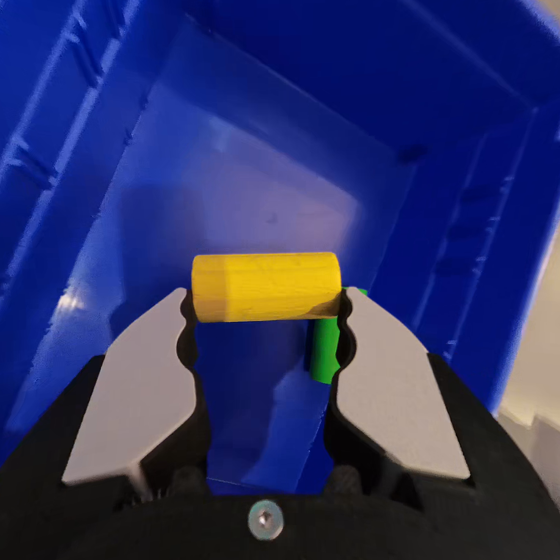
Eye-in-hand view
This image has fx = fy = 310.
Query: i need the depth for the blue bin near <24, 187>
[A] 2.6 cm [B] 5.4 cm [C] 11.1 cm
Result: [C]
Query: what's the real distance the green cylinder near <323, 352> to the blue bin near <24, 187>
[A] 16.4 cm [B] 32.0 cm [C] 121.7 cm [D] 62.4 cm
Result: [A]
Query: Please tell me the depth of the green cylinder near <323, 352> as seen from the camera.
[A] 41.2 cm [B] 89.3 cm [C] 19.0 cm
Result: [C]
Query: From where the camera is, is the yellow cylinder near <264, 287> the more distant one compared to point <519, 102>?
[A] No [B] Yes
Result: [A]
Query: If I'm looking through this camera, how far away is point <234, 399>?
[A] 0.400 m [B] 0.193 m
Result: [B]
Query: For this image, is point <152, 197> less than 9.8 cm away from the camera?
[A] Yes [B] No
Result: [B]
